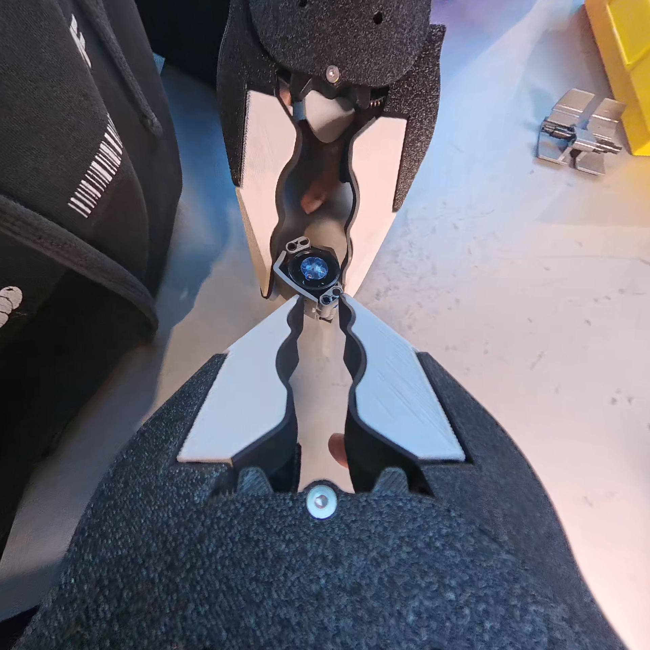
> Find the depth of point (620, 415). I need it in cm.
18.2 centimeters
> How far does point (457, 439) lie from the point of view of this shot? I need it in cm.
6.7 centimeters
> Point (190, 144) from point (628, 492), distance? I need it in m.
0.389 meters
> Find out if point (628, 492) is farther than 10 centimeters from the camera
yes
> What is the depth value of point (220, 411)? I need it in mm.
74 millimeters
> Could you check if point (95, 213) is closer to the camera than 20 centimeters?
yes
